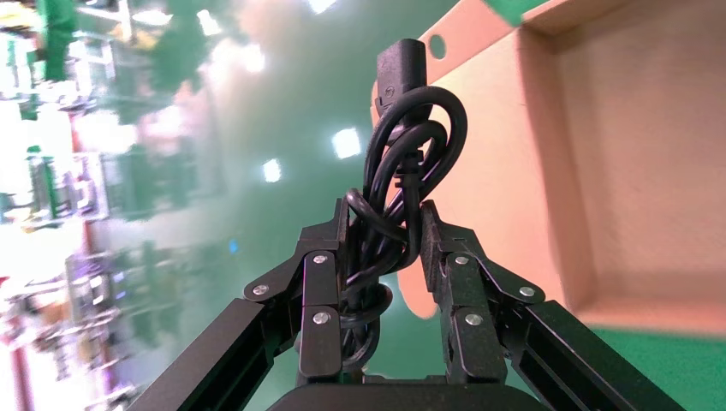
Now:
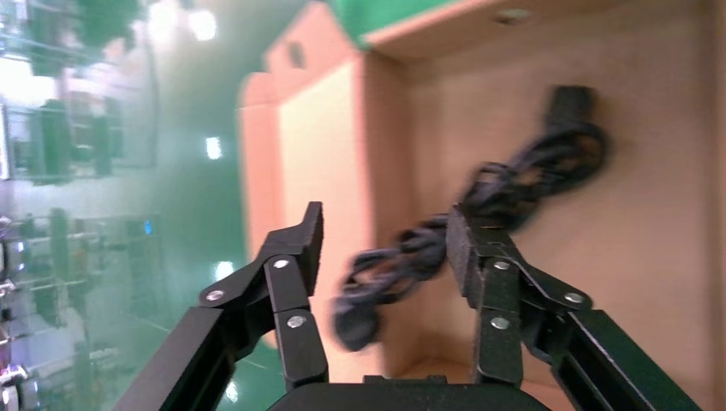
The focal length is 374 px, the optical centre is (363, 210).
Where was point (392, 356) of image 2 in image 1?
[572, 296]
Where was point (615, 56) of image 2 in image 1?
out of view
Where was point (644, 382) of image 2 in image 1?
on the gripper
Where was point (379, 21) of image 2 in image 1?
[514, 5]
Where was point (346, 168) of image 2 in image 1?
[497, 138]
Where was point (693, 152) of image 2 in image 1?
out of view
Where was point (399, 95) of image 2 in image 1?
[547, 64]
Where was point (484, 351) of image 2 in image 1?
on the gripper
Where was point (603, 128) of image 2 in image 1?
out of view
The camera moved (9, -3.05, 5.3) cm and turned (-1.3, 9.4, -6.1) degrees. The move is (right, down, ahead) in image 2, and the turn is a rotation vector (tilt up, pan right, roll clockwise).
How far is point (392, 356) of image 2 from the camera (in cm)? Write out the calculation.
Same point in image 1: (572, 296)
Lens distortion: small
With the camera's turn undone = (572, 296) rotated by (1.3, -9.4, 6.1) degrees = (488, 298)
Parallax in x = 488 - 392 = 96 px
Pixels from centre = 488 - 363 = 125 px
Depth = (focal length × move right - pixels from centre × move ahead) / parallax = (374 × 9 - 125 × 5.3) / 96 = (3366 - 662.5) / 96 = 2703.5 / 96 = 28.2 cm
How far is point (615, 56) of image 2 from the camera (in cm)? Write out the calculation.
Same point in image 1: out of view, so can't triangulate
Estimated depth ≈ 21.4 cm
